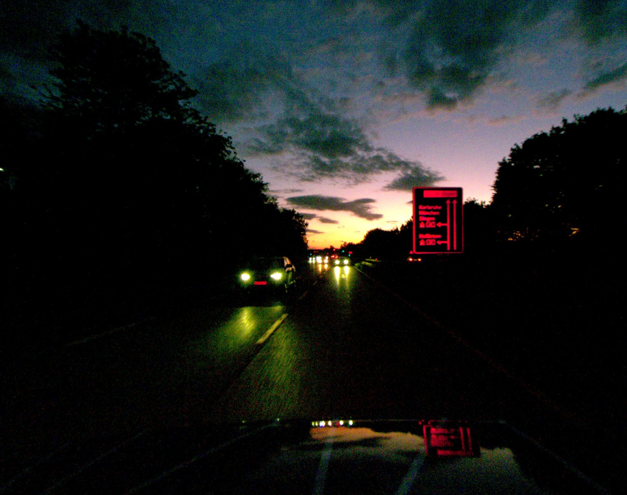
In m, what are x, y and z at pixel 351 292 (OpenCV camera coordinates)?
(1.69, 2.00, 13.98)

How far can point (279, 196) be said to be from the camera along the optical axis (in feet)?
173

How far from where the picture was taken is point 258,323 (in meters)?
8.40

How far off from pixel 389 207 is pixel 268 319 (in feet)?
31.5

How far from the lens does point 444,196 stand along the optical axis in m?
15.5

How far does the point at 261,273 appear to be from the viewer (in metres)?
13.7

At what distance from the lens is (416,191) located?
611 inches

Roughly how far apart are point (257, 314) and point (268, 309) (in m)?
0.81

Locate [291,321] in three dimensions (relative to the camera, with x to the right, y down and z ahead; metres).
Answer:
(-0.55, 1.92, 8.33)

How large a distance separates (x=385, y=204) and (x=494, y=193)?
78.0ft

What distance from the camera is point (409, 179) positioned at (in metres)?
15.5

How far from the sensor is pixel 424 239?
15470 mm

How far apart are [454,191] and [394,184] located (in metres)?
2.93

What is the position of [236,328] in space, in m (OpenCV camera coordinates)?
(-1.84, 1.97, 7.90)

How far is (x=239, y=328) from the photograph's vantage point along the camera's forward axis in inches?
312

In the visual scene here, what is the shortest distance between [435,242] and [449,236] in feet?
2.57

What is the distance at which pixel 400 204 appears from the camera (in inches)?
620
